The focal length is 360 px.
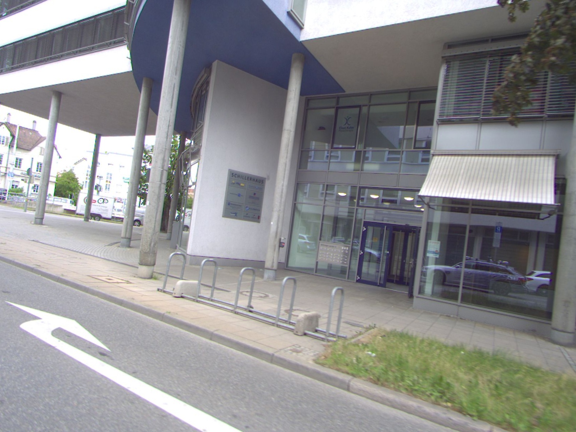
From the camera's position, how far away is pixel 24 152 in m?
63.7

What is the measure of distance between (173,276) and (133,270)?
1.04 m

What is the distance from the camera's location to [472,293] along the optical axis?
428 inches

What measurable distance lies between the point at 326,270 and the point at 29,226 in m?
14.7

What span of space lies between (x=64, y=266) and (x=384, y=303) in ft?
26.5

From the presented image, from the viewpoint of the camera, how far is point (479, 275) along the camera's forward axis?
56.9 ft

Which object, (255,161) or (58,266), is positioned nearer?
(58,266)

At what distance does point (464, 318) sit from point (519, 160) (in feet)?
12.8

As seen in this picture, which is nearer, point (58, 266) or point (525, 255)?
point (58, 266)

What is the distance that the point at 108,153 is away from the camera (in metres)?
61.3

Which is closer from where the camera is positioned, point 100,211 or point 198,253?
point 198,253

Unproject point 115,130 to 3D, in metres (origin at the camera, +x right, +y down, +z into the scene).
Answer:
(-12.62, -6.05, 26.32)

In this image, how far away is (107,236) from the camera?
62.9 feet

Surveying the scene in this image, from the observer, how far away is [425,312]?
906 cm

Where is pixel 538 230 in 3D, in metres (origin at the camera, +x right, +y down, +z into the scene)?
(17.17, 0.94, 24.19)

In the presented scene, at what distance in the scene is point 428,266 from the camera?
9.92 metres

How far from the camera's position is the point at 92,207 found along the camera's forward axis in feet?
114

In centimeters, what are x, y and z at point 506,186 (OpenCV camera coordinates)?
(485, -62, 786)

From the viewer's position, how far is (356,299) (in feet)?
32.0

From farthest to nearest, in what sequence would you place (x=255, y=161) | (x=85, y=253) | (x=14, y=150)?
(x=14, y=150), (x=255, y=161), (x=85, y=253)

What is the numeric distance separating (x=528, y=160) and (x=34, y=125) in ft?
272

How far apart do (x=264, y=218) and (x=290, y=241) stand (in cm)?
155

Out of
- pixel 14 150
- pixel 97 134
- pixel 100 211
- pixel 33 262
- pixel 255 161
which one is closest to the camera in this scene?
pixel 33 262
